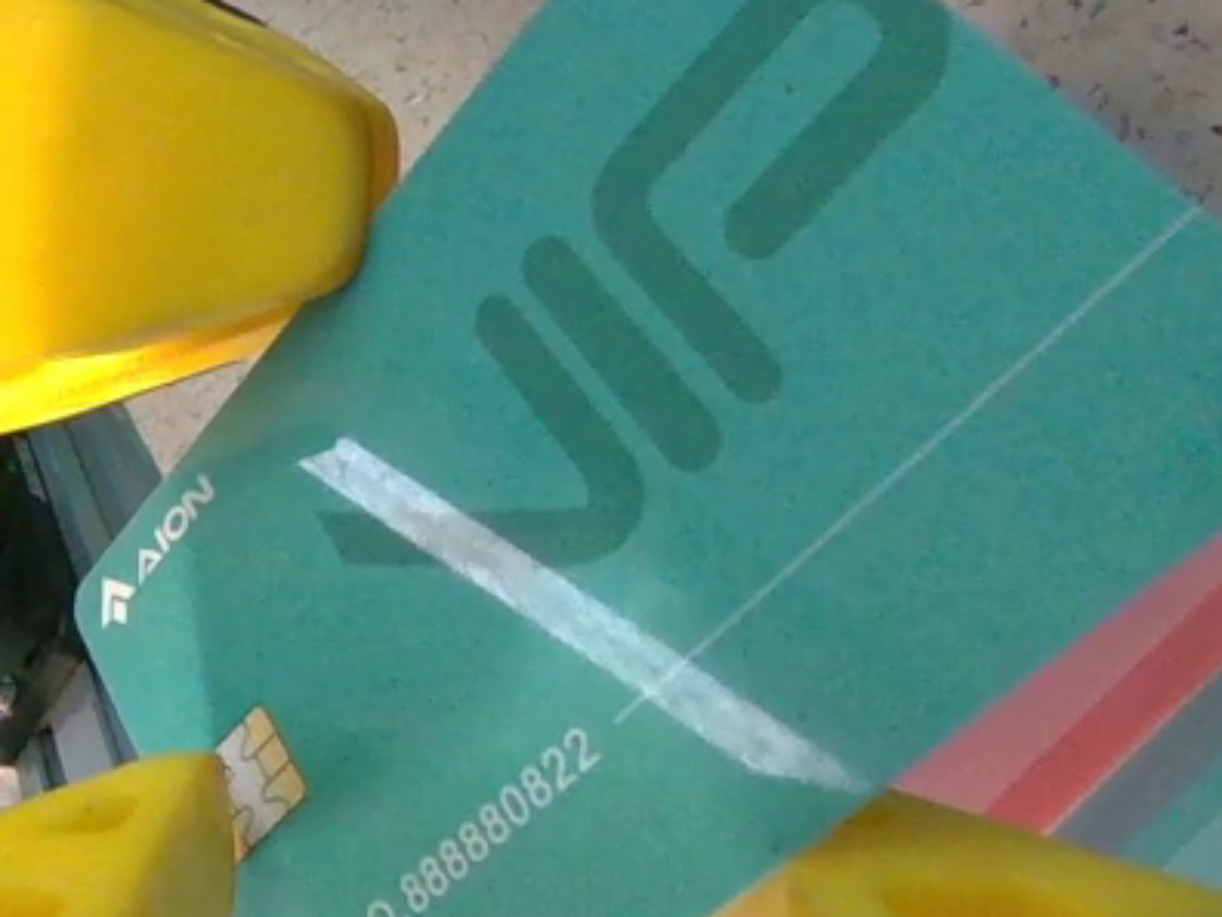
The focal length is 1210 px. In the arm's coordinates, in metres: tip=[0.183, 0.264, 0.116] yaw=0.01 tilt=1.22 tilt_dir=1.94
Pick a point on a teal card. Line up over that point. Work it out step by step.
Teal card: pixel (748, 291)
Going straight down, the gripper lands at: (460, 813)
Offset right in the picture ≈ 0.038 m
Offset up in the picture ≈ 0.023 m
Picture right, in the arm's axes = (cos(yaw), sin(yaw)) = (cos(0.01), sin(0.01)) = (1.000, 0.010)
Picture up, in the arm's axes = (-sin(yaw), cos(yaw)) = (-0.010, 1.000)
Move = offset right × picture right + offset up × picture up = 0.038 × (1.000, 0.010) + 0.023 × (-0.010, 1.000) = (0.038, 0.023) m
Target = tip + move = (0.183, 0.264) + (0.038, 0.023) = (0.221, 0.287) m
Length of the move = √(0.038² + 0.023²) = 0.044 m
Lined up before moving (within 0.02 m)? 0.044 ≥ 0.02, so no
